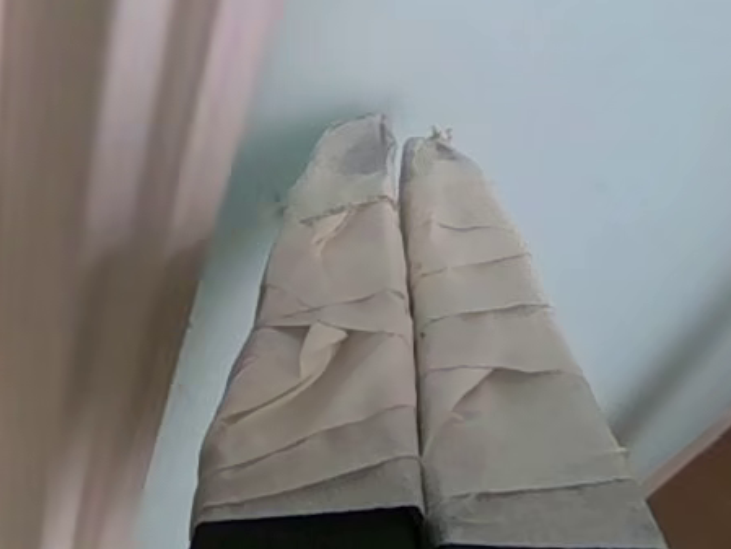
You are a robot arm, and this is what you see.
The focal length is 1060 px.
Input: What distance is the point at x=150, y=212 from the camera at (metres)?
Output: 0.132
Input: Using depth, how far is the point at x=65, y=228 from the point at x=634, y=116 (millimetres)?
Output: 152
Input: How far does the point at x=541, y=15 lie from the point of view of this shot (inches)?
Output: 7.1
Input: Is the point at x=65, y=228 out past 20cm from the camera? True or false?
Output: False.
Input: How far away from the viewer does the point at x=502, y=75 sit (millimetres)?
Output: 187
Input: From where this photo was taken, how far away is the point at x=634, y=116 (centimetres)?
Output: 24.2
